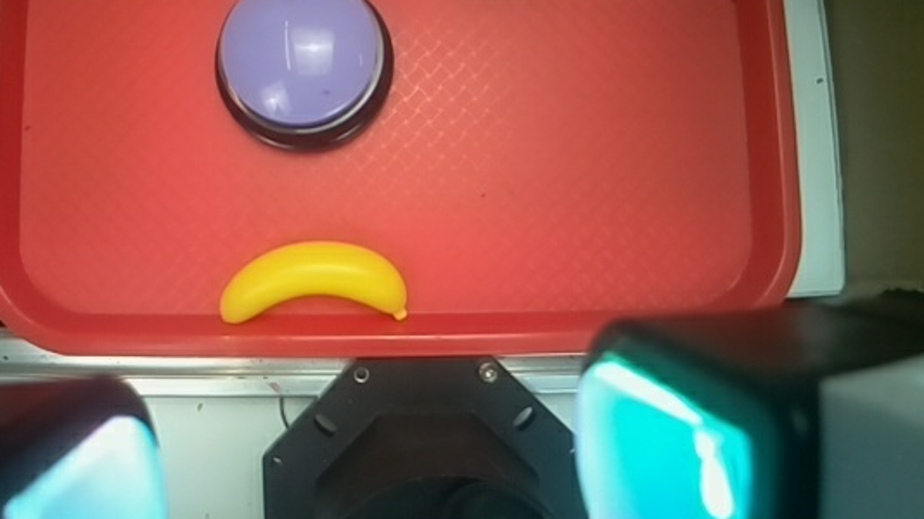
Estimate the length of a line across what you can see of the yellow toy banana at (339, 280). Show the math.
True span ≈ 8.2 cm
Edges: (228, 284), (404, 278)
Apparent span = √((404 − 228)² + (284 − 278)²) = 176 px
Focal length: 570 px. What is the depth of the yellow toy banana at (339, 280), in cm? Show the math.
Depth = focal length × true span / apparent span = 570 × 8.2 / 176 = 26.6 cm
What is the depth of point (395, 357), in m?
0.265
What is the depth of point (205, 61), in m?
0.284
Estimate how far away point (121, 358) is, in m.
0.276
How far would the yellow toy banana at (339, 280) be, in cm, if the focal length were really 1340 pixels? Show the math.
Depth = focal length × true span / apparent span = 1340 × 8.2 / 176 = 62.4 cm
